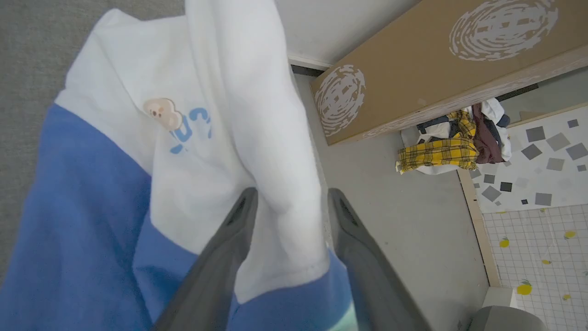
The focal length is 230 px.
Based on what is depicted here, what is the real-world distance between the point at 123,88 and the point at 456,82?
0.615 meters

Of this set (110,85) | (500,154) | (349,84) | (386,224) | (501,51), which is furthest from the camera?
(500,154)

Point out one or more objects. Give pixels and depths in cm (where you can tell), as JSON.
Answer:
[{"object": "long cardboard box", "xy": [436, 59], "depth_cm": 52.2}, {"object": "garment", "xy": [115, 193]}]

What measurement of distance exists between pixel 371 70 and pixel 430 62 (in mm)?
155

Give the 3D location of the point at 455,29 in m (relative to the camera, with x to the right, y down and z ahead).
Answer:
(0.358, -0.296, 0.481)

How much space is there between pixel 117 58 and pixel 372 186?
3.134ft

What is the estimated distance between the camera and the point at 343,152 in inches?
35.20

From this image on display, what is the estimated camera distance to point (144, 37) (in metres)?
0.128

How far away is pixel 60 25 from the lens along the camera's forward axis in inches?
5.04

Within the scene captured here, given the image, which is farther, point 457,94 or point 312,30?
point 312,30

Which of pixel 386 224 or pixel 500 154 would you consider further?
pixel 500 154

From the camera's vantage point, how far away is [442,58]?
0.512 meters

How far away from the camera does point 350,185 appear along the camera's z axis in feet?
2.882

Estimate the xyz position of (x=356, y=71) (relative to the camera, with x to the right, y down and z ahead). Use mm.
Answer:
(191, -281, 682)

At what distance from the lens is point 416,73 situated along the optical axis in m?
0.560

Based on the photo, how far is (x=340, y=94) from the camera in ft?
2.418

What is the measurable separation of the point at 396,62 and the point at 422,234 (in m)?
0.920

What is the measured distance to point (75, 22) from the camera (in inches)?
5.27
